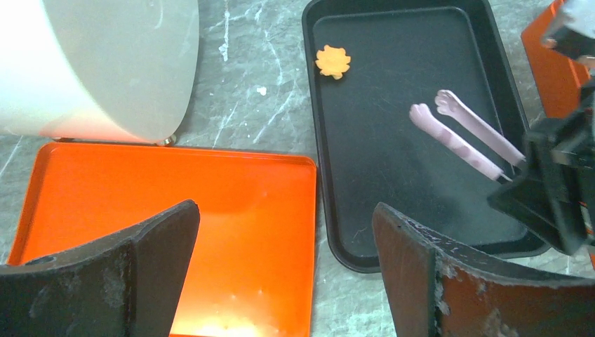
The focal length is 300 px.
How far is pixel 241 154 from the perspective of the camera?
35.0 cm

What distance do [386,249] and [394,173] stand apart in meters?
0.240

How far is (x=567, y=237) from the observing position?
202 millimetres

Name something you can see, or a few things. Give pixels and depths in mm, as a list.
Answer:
- black tray (421, 62): 388 mm

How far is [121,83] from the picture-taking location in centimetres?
22.0

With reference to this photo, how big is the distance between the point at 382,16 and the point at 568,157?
1.033 ft

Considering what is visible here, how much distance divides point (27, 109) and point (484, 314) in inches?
10.75

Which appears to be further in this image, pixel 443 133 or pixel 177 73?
pixel 177 73

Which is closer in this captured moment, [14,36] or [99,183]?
[14,36]

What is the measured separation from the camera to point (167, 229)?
0.113m

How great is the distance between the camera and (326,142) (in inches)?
14.09

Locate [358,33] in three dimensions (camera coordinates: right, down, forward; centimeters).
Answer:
(8.2, -18.2, 40.0)

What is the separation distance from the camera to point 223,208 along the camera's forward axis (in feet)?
1.112

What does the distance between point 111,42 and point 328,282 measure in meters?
0.284

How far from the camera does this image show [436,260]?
81mm

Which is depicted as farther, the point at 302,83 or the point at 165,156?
the point at 302,83

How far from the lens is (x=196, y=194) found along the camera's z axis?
0.344 meters

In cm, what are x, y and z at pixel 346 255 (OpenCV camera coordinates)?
(5.3, 9.0, 32.2)
